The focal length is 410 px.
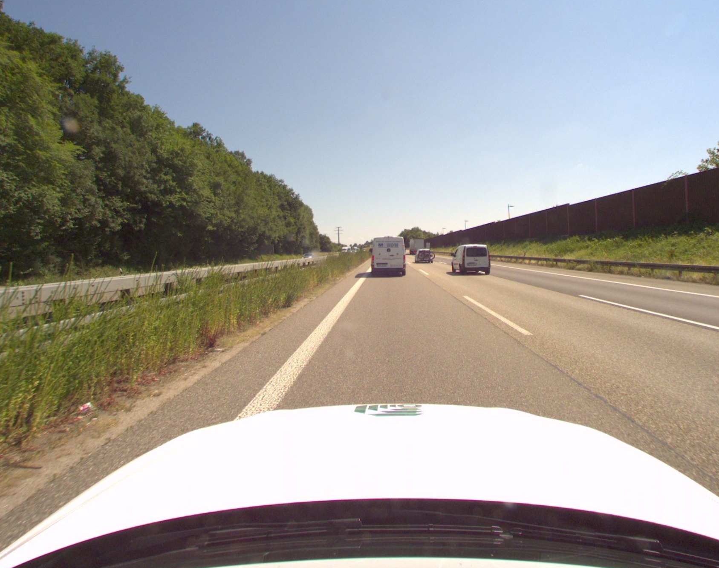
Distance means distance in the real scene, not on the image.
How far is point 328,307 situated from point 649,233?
28.4 meters

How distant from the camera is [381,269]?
73.0 feet

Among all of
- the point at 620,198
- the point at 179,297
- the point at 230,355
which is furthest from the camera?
the point at 620,198

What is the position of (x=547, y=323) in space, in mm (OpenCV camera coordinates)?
(3859, 782, 8309)

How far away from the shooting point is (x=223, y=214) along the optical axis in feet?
187

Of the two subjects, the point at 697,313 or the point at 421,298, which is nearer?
the point at 697,313

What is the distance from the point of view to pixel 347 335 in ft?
24.5

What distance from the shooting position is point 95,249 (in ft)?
129

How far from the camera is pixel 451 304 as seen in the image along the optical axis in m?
11.5

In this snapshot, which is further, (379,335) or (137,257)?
(137,257)

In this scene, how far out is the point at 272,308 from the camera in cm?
1060

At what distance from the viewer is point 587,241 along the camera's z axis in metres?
36.7

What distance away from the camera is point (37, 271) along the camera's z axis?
31.8 meters

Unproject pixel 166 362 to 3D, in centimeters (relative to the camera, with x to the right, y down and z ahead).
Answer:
(-263, 105, 596)

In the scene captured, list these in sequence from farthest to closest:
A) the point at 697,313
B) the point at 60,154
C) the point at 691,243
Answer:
the point at 60,154, the point at 691,243, the point at 697,313

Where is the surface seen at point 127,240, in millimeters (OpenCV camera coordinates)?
(-24781, -4742, 45717)

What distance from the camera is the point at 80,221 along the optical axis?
114 feet

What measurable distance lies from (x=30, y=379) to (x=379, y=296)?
34.0 feet

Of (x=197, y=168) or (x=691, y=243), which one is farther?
(x=197, y=168)

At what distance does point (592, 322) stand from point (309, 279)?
9785 millimetres

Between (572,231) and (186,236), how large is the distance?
47.5m

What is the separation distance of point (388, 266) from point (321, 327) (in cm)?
1430

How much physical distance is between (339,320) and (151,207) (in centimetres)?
4607
